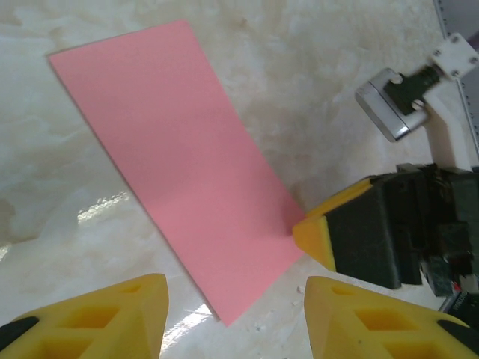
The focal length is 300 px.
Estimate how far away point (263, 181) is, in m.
0.23
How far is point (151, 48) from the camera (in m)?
0.19
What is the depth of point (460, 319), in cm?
34.7
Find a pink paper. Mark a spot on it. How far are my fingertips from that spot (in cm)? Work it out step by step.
Where the fingertips would meet: at (237, 289), depth ≈ 9.4 cm
Pink paper: at (145, 87), depth ≈ 18.5 cm
Ahead = object depth - fingertip depth = 18.5 - 9.4 = 9.1 cm
Right of the fingertips ≈ -5.7 cm
Down from the fingertips ≈ -9.4 cm
Distance = √(ahead² + right² + down²) = √(9.1² + (-5.7)² + (-9.4)²) = 14.3 cm
